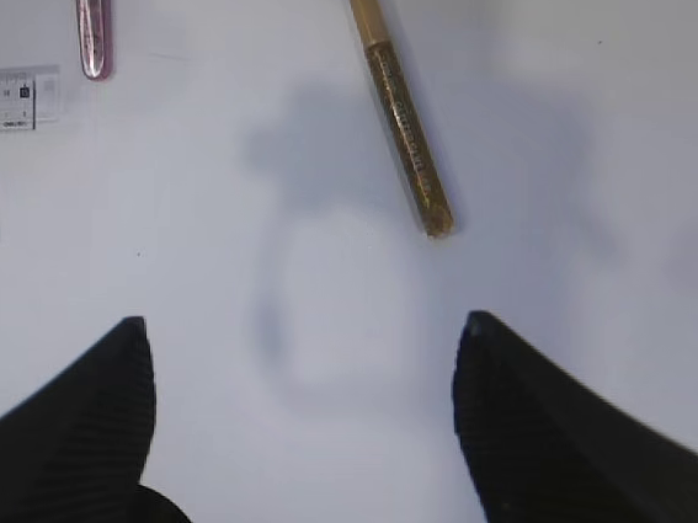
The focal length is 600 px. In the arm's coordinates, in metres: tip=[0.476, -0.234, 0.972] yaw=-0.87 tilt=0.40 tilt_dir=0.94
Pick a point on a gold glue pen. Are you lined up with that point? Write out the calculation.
Gold glue pen: at (401, 108)
Where the gripper would land: (331, 242)
Offset right in the picture: about 0.035 m
Offset up in the picture: about 0.065 m
Picture right, in the arm's axes = (cos(yaw), sin(yaw)) = (cos(-0.87), sin(-0.87)) = (0.645, -0.764)
Picture up, in the arm's axes = (-sin(yaw), cos(yaw)) = (0.764, 0.645)
Move = offset right * picture right + offset up * picture up = 0.035 * (0.645, -0.764) + 0.065 * (0.764, 0.645) = (0.072, 0.015) m
New position = tip + move = (0.476, -0.234) + (0.072, 0.015) = (0.548, -0.219) m
Length of the move = sqrt(0.072^2 + 0.015^2) = 0.074 m
Lined up (within 0.02 m)? 0.074 >= 0.02, so no
